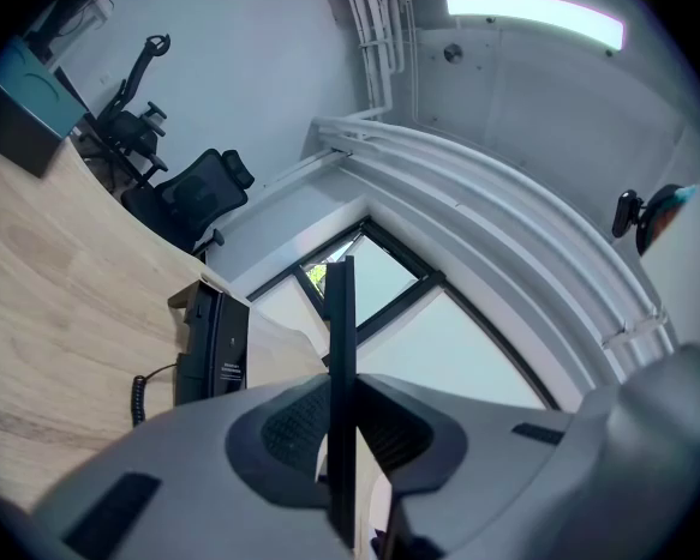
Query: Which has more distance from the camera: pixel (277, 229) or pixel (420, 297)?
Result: Pixel (277, 229).
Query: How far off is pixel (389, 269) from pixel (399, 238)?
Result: 0.28 meters.
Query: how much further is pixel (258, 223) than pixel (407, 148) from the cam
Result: 0.46 meters.
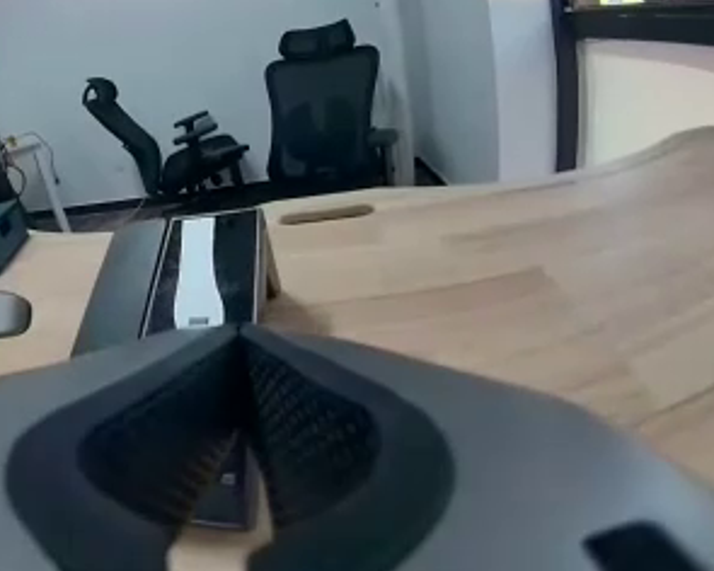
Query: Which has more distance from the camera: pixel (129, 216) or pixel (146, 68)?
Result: Pixel (129, 216).
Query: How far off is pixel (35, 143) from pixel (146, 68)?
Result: 0.82 meters.
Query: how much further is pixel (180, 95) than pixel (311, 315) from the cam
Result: 1.48 meters.
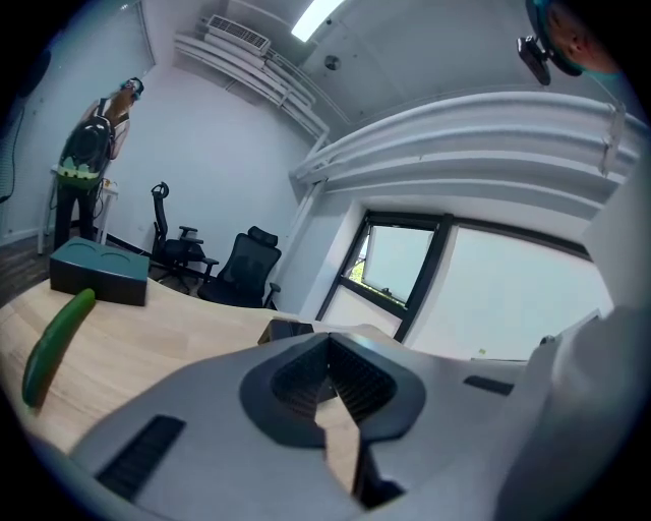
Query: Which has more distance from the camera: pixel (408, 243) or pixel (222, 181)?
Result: Pixel (222, 181).
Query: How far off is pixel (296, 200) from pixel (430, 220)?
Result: 1.84 meters.
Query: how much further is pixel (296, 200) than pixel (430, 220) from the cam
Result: 1.15 meters.
